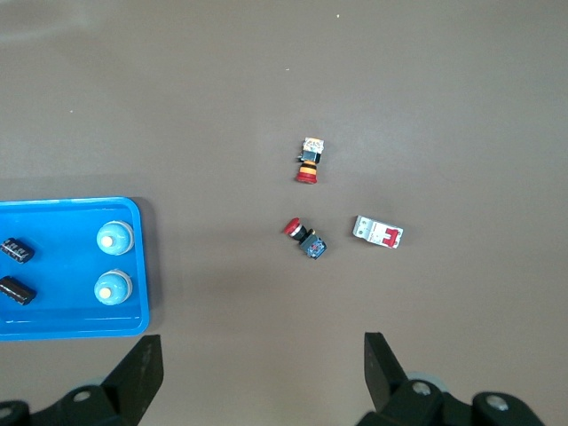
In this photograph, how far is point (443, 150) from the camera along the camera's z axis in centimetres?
62.4

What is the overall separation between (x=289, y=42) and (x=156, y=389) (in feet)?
1.993

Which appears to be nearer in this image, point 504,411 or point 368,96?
point 504,411

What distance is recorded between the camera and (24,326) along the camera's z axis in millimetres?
666

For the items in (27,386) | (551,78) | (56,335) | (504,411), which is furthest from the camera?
(27,386)

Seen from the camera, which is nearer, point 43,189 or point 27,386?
point 43,189

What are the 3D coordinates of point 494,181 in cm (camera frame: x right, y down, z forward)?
(38.4, -6.1, 62.7)

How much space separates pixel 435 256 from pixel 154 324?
0.557 m

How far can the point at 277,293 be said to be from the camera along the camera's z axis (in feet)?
2.165

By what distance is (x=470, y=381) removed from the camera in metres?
0.670

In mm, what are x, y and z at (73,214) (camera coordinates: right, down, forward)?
(-406, 0, 649)

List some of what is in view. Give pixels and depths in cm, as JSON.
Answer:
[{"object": "capacitors", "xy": [16, 249], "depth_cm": 63.8}, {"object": "bells", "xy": [114, 235], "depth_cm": 61.3}, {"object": "tray", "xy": [71, 330], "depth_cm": 65.2}]

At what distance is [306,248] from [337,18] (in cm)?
41.2

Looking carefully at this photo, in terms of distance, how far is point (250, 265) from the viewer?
0.655m

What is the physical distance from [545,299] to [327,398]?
0.461 metres

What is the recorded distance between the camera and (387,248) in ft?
2.119

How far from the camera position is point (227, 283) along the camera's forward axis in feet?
2.166

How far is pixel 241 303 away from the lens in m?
0.664
